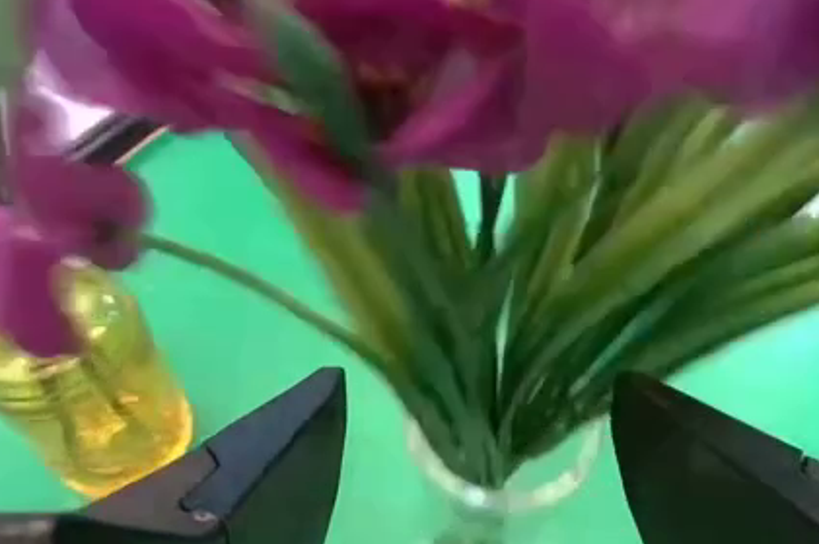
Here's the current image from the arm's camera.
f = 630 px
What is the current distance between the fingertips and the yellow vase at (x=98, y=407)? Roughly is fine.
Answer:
19 cm.
